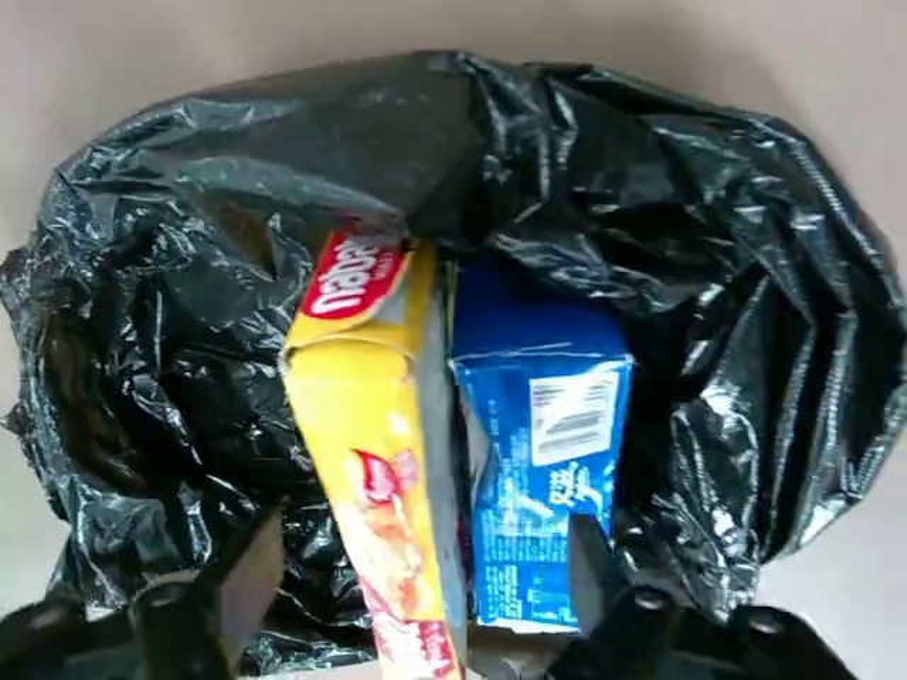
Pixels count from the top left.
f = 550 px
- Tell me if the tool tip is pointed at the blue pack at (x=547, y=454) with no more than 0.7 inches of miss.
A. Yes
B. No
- B.
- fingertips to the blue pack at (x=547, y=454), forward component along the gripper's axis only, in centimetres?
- 2.6 centimetres.
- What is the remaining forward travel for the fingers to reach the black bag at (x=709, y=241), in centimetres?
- 1.1 centimetres.
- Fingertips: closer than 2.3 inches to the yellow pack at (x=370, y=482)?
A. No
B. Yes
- B.
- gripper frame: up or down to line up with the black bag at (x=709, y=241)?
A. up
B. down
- A.
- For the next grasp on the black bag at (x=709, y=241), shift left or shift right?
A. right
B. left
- A.
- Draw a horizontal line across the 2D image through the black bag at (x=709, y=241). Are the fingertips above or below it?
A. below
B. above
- A.
